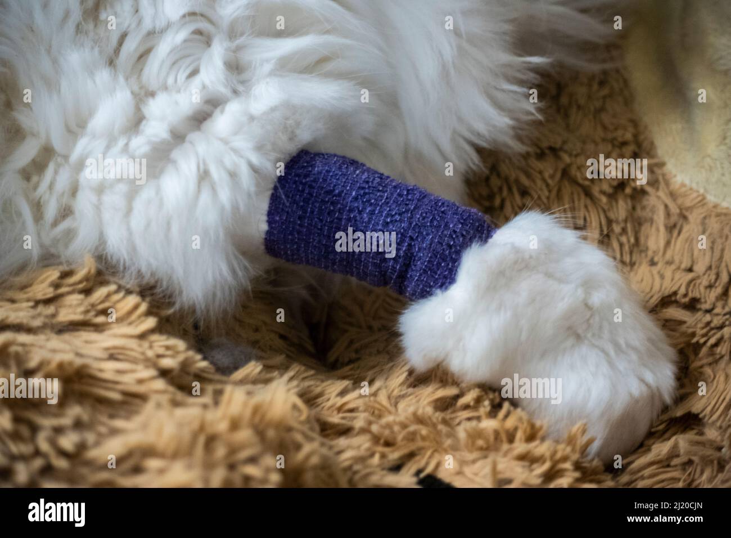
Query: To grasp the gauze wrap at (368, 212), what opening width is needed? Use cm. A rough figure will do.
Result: 3 centimetres.
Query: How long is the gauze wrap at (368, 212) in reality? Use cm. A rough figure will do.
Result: 7 centimetres.
